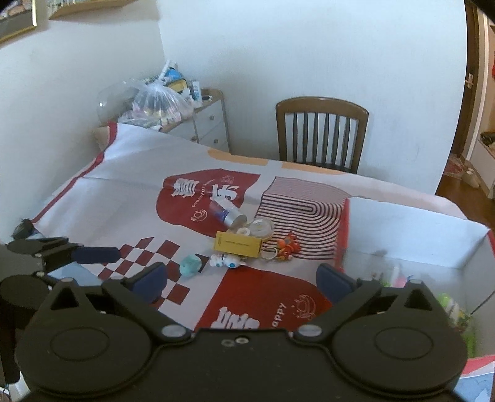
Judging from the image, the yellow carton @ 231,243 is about 2.8 in long.
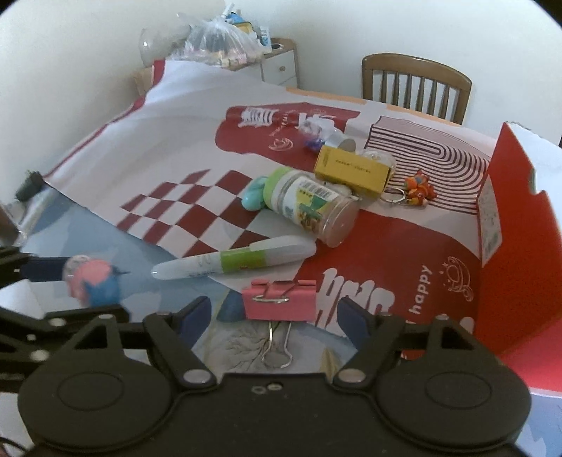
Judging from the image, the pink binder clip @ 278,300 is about 2.0 in long.
